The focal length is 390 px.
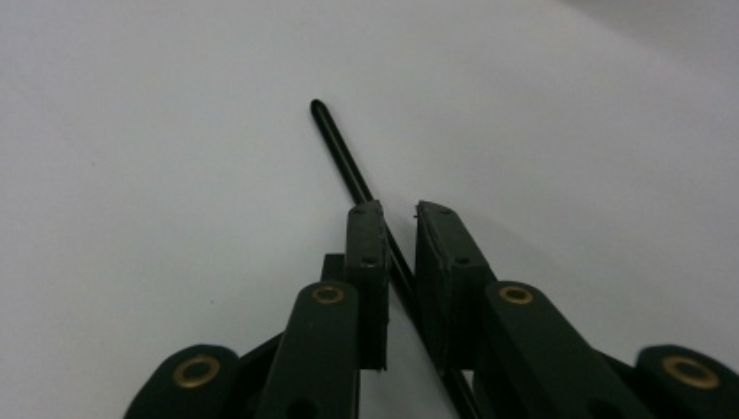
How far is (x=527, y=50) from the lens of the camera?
0.137 metres

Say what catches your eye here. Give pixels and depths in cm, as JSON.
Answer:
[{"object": "thin black stick", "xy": [342, 152], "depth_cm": 12.1}]

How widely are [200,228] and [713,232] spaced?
0.501 ft

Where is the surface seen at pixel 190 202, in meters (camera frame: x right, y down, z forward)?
(-0.055, -0.002, 0.118)

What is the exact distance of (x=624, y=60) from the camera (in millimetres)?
135

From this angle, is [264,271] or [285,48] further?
[285,48]

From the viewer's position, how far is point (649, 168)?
0.121 meters

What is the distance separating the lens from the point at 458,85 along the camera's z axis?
0.432 ft

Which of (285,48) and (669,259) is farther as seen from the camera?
(285,48)

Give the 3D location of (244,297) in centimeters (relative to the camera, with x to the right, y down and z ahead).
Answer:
(-3.5, 2.5, 10.8)

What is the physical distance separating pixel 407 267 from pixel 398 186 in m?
0.031

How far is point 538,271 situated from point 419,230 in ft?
0.144

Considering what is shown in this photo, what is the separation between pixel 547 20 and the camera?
0.142 meters

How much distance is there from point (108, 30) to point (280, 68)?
0.068 meters

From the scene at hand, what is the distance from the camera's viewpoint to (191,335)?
105mm

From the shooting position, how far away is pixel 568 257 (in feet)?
0.366

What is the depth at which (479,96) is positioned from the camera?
0.130m
